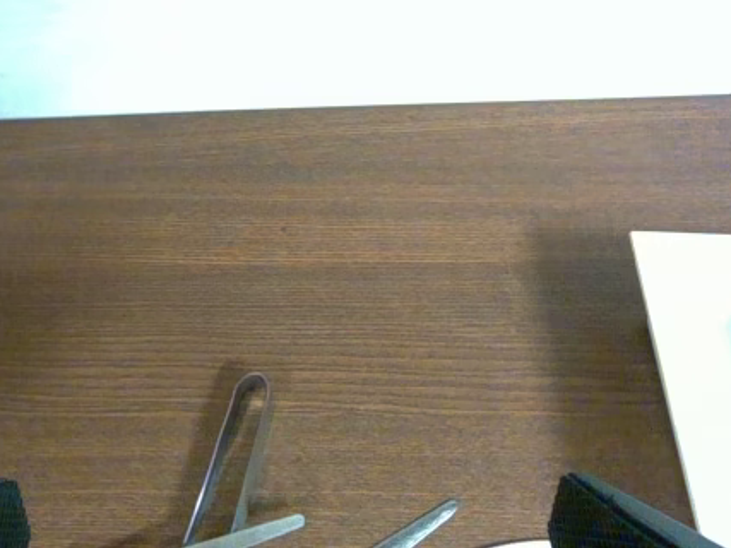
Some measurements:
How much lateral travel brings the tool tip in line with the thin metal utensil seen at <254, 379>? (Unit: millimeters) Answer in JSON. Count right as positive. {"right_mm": -24}
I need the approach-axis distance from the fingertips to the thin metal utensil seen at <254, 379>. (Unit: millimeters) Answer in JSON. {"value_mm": 217}
